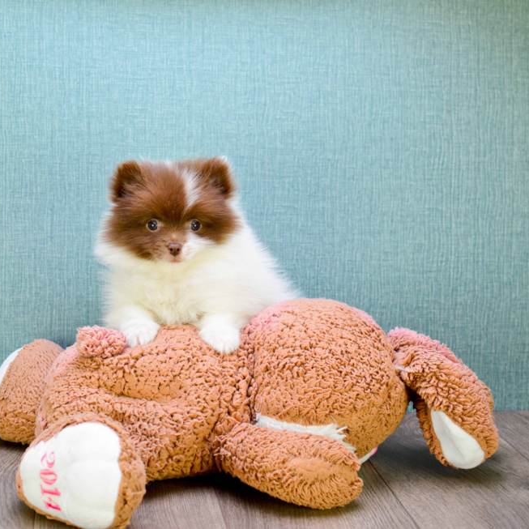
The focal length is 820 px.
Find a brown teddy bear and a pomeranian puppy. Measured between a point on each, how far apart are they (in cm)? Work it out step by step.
Brown teddy bear: pixel (228, 408), depth: about 61.8 cm
Pomeranian puppy: pixel (183, 253), depth: about 63.8 cm
Offset in the image plane: about 12.2 cm
Depth offset = 63.8 - 61.8 = 2.0 cm
Distance = sqrt(offset in the image plane^2 + depth offset^2) = sqrt(12.2^2 + 2.0^2) = 12.4 cm
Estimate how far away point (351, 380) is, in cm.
60.4
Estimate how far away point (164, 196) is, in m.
0.640
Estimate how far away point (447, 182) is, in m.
0.808
